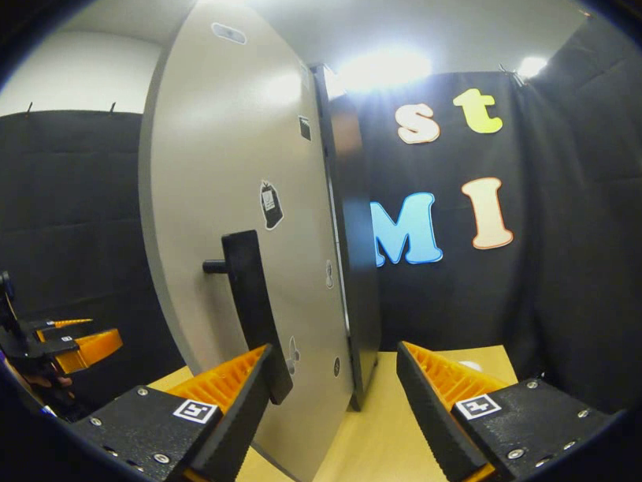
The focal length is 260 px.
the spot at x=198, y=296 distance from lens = 5.8 inches
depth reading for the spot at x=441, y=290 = 32.9 inches
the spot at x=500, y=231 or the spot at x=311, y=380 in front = the spot at x=311, y=380
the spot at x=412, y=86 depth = 37.3 inches
